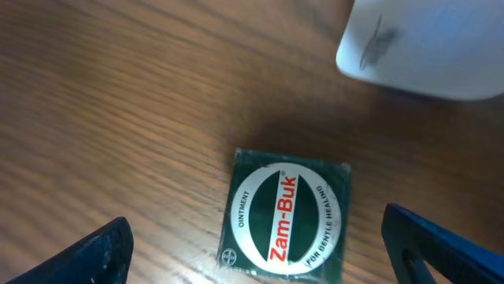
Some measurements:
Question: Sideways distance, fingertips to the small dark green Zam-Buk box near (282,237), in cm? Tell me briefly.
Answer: For the small dark green Zam-Buk box: 1.7 cm right.

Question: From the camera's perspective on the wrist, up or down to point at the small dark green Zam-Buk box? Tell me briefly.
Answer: Down from the camera's view.

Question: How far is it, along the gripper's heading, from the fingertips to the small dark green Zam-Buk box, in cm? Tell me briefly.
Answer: Approximately 2.6 cm.

